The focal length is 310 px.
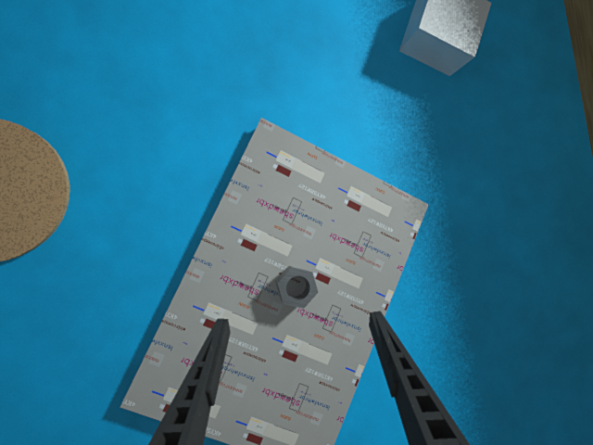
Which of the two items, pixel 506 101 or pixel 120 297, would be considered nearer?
pixel 120 297

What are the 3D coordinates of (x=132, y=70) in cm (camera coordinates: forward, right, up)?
(22.3, -11.8, 10.9)

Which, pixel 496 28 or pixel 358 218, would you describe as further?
pixel 496 28

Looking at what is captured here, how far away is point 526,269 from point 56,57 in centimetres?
40.8

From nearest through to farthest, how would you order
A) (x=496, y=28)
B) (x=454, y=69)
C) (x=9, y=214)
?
1. (x=9, y=214)
2. (x=454, y=69)
3. (x=496, y=28)

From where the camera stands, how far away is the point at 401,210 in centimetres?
24.6

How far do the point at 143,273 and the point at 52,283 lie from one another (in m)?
0.056

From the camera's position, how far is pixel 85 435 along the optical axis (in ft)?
0.674

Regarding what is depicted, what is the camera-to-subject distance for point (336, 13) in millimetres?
255

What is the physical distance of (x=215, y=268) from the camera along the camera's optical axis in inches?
8.56

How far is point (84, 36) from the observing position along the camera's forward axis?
0.218m

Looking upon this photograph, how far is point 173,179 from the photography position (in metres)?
0.224

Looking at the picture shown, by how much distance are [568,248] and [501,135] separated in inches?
4.83

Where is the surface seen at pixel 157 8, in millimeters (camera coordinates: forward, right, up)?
(228, -103, 158)

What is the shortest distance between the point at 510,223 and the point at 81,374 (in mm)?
357

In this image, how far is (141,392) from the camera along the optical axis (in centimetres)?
20.4

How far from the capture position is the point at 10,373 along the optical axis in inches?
7.85
